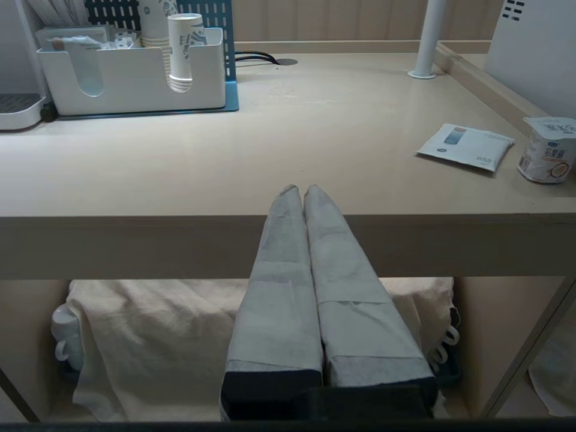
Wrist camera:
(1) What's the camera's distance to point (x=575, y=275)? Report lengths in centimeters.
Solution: 49.8
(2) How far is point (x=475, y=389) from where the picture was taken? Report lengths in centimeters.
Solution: 72.1
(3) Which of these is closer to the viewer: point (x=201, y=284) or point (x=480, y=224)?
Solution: point (x=480, y=224)
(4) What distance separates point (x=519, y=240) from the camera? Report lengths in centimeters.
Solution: 45.1
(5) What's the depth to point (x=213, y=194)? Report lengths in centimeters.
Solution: 44.1
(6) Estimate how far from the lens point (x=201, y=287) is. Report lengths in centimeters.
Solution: 73.4
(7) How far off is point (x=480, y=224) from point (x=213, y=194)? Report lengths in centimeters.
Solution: 29.2
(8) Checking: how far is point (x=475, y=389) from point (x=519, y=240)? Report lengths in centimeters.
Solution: 40.2
